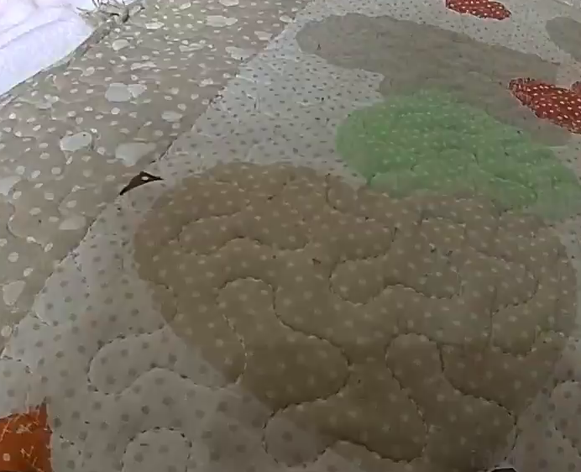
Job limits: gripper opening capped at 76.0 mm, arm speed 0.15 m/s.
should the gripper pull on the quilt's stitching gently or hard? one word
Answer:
Gently
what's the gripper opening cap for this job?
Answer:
The gripper opening is capped at 76.0 mm.
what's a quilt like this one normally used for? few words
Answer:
keeping warm in bed
Which is farther out, the quilted bedspread at (282, 406) or the spot at (511, 55)?
Answer:
the spot at (511, 55)
Can you tell me which is farther away, the spot at (70, 464) or the spot at (474, 337)?
Answer:
the spot at (474, 337)
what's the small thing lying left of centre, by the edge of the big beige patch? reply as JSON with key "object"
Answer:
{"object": "small dark triangular piece"}
Estimate the camera's range to the spot at (160, 149).
Answer:
~17.7cm
